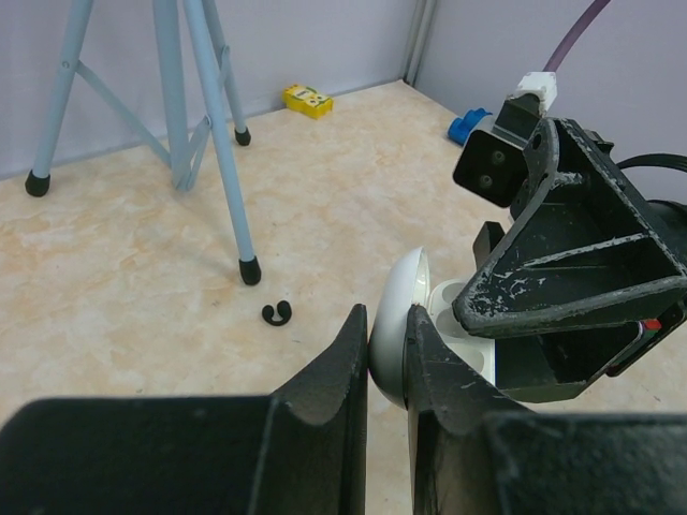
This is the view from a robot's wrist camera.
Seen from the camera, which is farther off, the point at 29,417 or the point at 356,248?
The point at 356,248
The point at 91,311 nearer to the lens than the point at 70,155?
Yes
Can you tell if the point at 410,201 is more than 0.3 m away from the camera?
Yes
